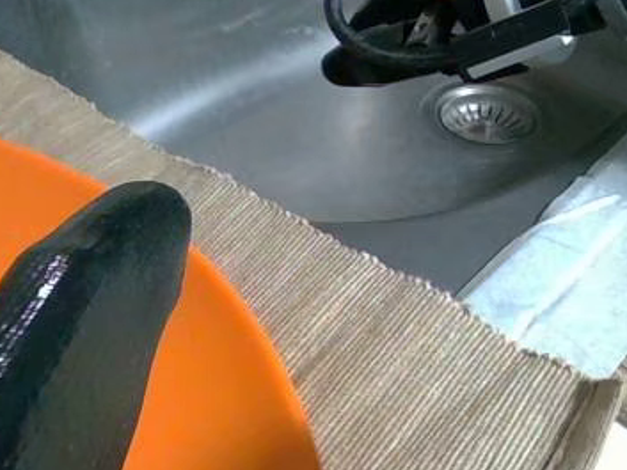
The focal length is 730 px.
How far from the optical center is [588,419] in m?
0.159

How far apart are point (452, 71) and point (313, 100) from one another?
32.5cm

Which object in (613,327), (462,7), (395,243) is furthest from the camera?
(462,7)

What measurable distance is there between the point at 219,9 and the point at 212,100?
69 millimetres

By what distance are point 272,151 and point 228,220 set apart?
332 mm

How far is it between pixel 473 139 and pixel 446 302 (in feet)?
1.317

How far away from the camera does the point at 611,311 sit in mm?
184

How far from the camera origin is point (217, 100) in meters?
0.558

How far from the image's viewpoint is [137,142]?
0.797ft

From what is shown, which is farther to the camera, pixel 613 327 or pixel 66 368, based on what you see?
pixel 613 327

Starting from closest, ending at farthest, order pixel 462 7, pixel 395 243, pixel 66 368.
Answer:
pixel 66 368 → pixel 395 243 → pixel 462 7

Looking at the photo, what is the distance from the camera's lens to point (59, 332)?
0.225 ft

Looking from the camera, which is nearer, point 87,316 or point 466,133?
point 87,316

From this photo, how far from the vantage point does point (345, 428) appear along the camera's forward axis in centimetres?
16.2

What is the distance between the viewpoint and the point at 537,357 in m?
0.171

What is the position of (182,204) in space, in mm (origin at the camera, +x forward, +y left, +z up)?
(104, 19, 4)

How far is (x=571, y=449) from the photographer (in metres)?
0.156

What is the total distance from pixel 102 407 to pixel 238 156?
0.460m

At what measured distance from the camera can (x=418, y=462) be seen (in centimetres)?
15.5

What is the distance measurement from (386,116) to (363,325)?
0.418 metres

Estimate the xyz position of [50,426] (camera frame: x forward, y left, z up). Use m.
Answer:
(0.066, 0.023, -0.017)

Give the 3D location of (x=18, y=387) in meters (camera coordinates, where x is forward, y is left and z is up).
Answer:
(0.063, 0.025, -0.013)

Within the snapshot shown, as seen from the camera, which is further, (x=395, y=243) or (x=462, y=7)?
(x=462, y=7)
